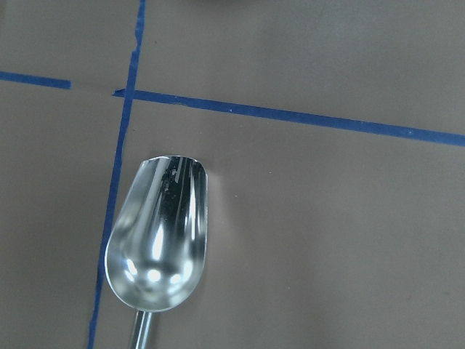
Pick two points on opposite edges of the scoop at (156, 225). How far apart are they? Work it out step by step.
Real span: about 14.8 cm
Endpoints: (156, 158), (156, 312)
Span in the image = 312 - 158 = 154 px
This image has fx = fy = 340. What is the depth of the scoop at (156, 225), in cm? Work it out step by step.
Distance from the camera = focal length * real span / span in the image = 340 * 14.8 / 154 = 32.7 cm
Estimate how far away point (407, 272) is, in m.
0.314
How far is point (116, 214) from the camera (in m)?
0.369
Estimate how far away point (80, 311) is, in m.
0.377
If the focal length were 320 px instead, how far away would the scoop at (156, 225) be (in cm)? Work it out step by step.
Distance from the camera = focal length * real span / span in the image = 320 * 14.8 / 154 = 30.8 cm
